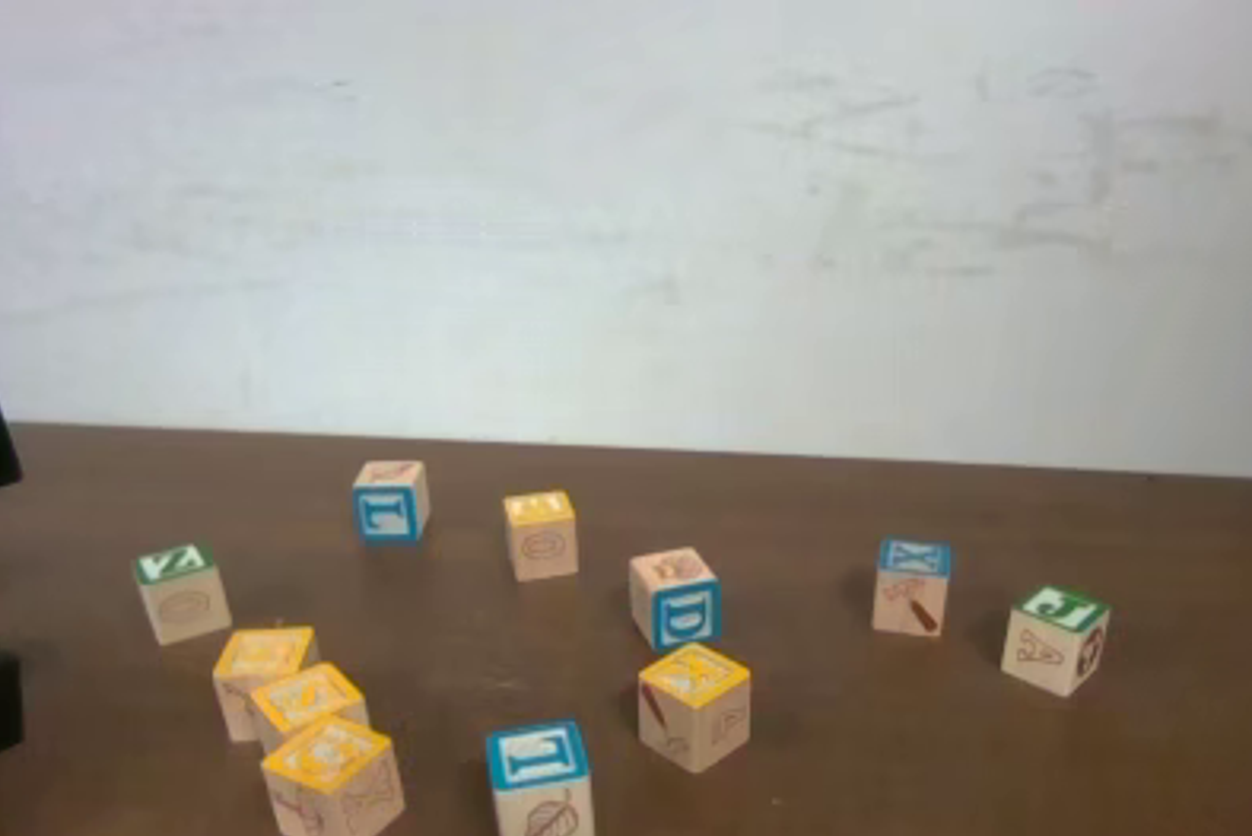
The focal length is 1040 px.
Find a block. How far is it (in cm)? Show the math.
Position in the image: (697, 681)
Edge pixels: (692, 646), (692, 770)
Apparent size = 770 − 646 = 124 px
Actual size ≈ 4.5 cm
Distance = focal length × actual size / apparent size = 1040 × 4.5 / 124 = 37.7 cm
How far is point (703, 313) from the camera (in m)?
0.587
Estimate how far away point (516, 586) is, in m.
0.487
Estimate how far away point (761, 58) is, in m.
0.522
